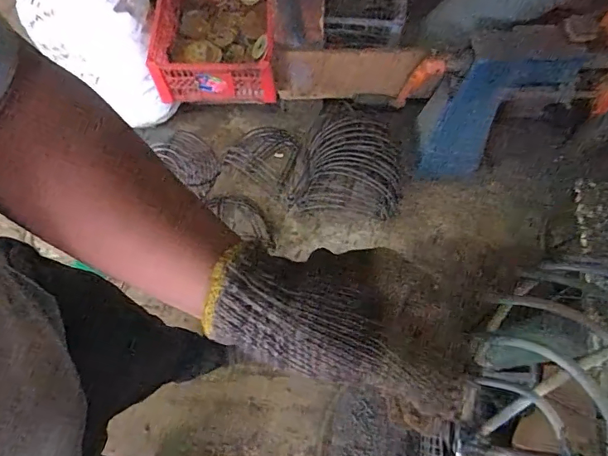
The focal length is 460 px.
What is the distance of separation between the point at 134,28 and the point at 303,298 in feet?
3.888

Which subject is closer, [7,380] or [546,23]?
[7,380]

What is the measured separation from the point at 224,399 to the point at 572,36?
1125 mm

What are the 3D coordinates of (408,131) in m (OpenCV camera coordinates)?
(0.275, -0.254, 1.217)

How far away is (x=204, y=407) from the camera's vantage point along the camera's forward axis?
43.71 inches

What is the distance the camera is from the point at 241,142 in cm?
133.3

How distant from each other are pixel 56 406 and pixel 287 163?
1.083 metres

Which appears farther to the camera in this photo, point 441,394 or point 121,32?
point 121,32

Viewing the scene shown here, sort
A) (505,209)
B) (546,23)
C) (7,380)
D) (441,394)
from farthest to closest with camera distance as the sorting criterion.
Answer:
1. (505,209)
2. (546,23)
3. (7,380)
4. (441,394)

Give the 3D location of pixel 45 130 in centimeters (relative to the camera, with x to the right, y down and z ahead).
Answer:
(-14.7, -5.6, 26.4)

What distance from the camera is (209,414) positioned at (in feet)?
3.628

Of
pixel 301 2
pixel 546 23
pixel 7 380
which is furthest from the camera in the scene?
pixel 301 2

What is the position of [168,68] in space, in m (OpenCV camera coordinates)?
(-0.337, -0.397, 1.152)

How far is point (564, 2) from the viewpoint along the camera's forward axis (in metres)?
0.968

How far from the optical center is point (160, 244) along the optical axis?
27.1cm

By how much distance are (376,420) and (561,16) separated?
0.982 meters

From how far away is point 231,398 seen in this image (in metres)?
1.119

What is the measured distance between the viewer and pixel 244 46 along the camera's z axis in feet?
4.250

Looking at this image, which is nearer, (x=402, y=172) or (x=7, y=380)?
(x=7, y=380)

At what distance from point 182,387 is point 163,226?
3.142 feet

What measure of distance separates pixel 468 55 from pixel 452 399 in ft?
3.246

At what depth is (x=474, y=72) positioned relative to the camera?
41.82 inches

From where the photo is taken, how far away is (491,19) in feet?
3.467
